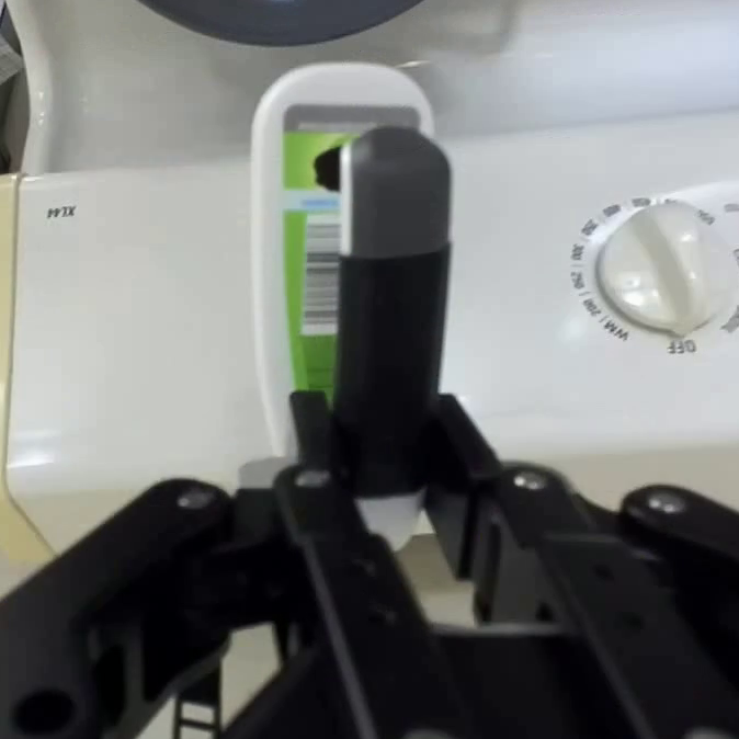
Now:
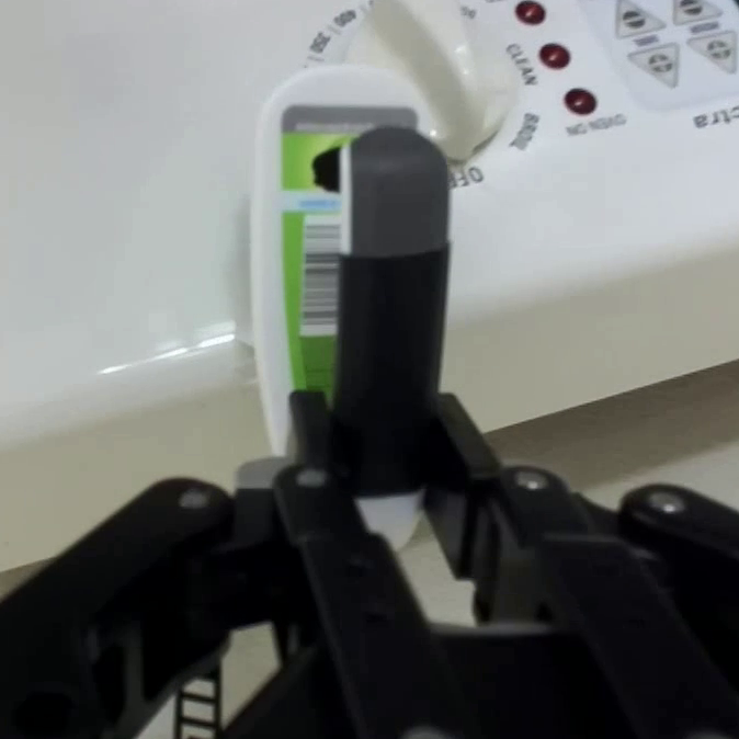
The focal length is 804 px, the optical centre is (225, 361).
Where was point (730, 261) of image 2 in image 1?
out of view
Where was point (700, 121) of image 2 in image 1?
out of view
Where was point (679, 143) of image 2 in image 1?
out of view
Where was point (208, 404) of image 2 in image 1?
hidden
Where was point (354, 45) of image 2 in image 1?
[611, 248]
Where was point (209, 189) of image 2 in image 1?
[493, 325]
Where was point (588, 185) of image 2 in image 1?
out of view
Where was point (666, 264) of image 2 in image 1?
out of view
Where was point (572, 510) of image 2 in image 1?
on the gripper
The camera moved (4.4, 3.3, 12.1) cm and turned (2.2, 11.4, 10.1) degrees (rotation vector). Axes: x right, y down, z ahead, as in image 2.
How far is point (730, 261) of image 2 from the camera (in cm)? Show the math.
In image 1: out of view, so can't triangulate
Depth: about 23.3 cm
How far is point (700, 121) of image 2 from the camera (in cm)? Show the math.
In image 1: out of view, so can't triangulate
Depth: about 23.8 cm
